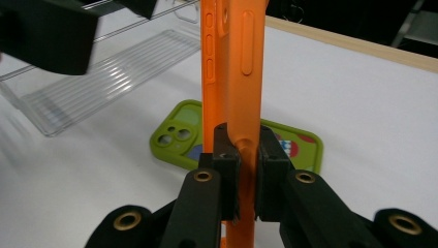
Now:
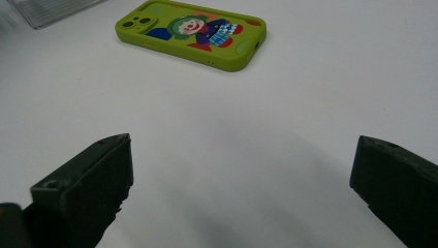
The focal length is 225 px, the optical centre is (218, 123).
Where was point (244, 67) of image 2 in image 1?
hidden
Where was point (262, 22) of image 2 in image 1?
[317, 138]
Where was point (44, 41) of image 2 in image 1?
[61, 156]
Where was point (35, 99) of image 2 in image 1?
out of view
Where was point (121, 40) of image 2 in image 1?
[157, 158]
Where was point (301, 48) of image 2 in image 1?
[363, 168]
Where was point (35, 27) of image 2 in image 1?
[48, 134]
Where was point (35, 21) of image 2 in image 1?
[48, 125]
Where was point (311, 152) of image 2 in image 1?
out of view
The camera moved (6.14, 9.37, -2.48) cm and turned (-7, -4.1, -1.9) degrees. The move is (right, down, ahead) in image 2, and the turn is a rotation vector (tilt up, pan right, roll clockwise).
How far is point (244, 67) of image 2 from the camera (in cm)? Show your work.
Same point in image 1: hidden, so can't triangulate
Depth ≈ 20.3 cm
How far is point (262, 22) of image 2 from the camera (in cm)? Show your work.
Same point in image 1: (317, 138)
Lens distortion: small
Corrected for the turn = (317, 138) rotated by (7, 4.1, 1.9) degrees = (337, 114)
Parallax in y = 114 - 22 = 92 px
Pixels from centre = 114 - 123 = -9 px
Depth = (focal length * move down - pixels from centre * move ahead) / parallax = (225 * 9.37 - (-9) * (-2.48)) / 92 = (2108.25 - 22.32) / 92 = 2085.93 / 92 = 22.7 cm
